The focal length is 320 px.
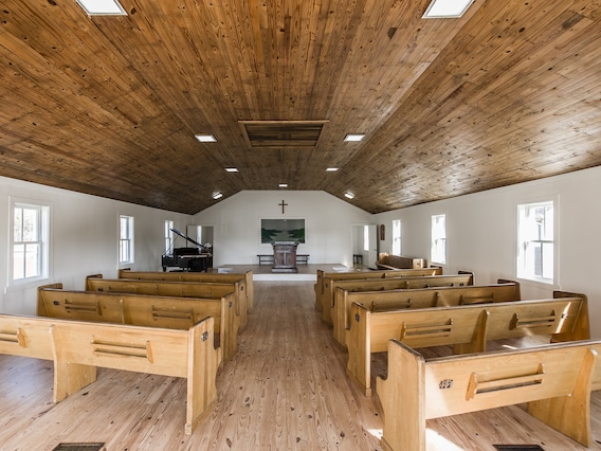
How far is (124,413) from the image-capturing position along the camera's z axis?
8.21 feet

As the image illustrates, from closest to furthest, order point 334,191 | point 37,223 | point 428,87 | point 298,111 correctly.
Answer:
point 428,87
point 298,111
point 37,223
point 334,191

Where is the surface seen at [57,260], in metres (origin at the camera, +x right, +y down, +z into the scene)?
(-4.17, 0.61, 5.20)

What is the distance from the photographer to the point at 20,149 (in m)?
3.67

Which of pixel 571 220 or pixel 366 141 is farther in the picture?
pixel 366 141

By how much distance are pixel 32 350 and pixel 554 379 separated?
4135 millimetres

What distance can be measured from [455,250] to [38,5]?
7479 millimetres

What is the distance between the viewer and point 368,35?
2.52 meters

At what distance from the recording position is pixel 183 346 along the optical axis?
235 centimetres

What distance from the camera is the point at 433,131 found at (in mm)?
4427

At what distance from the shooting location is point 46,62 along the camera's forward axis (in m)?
2.52

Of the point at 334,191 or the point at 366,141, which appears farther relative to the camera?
the point at 334,191

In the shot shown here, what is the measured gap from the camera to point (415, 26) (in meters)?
2.44

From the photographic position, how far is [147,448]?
2.09 metres

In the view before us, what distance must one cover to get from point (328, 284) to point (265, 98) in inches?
113

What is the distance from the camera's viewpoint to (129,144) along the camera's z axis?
14.9 ft

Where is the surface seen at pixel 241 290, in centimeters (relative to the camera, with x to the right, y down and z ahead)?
(-88, 96, 461)

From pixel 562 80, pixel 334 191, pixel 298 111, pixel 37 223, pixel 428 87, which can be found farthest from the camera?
pixel 334 191

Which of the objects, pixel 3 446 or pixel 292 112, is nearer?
pixel 3 446

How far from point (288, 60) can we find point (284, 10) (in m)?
0.67

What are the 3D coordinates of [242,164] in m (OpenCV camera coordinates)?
(-1.38, -1.43, 7.38)

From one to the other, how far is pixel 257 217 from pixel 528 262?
8.99 m

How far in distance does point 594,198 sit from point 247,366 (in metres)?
4.64
